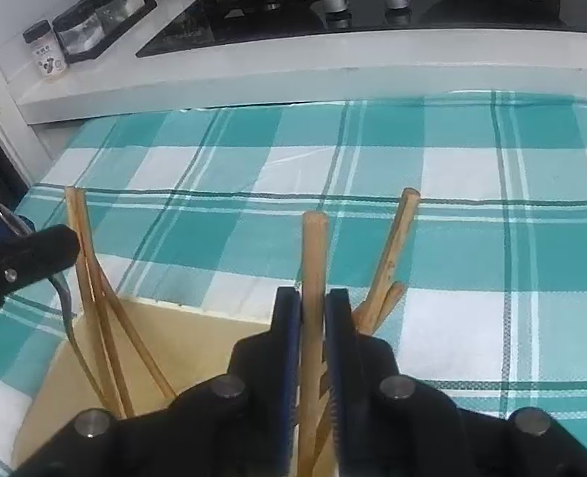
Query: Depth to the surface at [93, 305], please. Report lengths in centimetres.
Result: ~22.6 cm
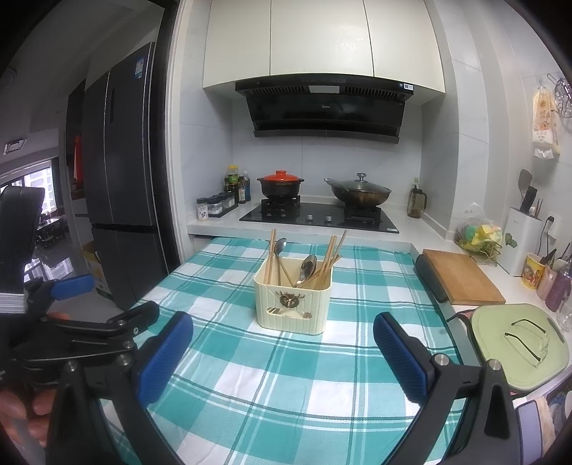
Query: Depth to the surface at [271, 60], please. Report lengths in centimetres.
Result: ~78.6 cm
